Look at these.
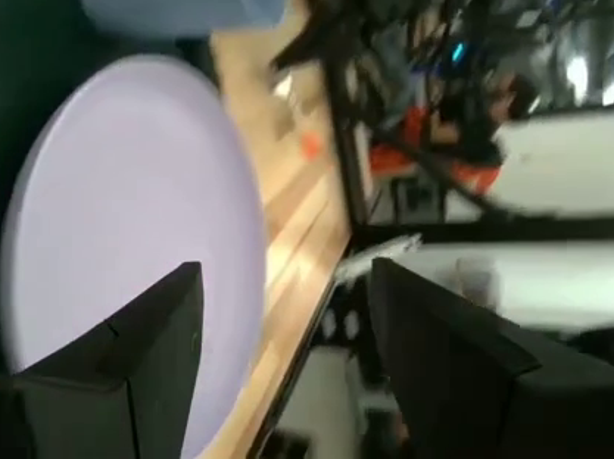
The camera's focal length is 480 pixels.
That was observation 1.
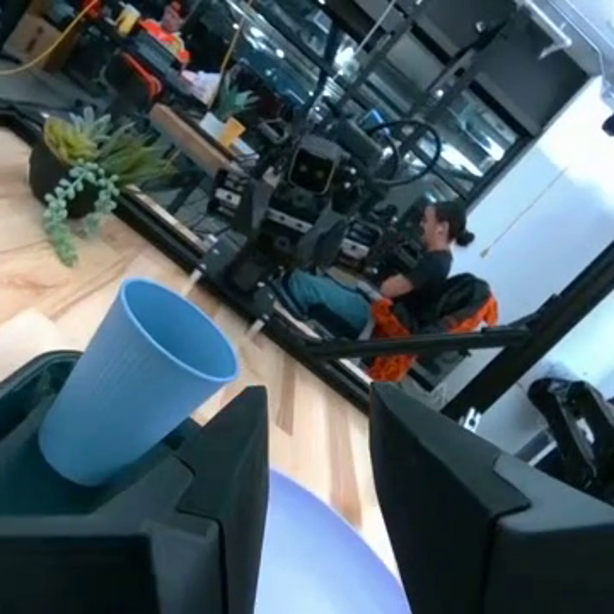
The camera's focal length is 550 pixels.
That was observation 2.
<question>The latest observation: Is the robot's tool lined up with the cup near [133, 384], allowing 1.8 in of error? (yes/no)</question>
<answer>No.</answer>
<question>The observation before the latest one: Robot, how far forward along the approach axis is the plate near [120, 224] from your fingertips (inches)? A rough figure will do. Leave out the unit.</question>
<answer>7</answer>
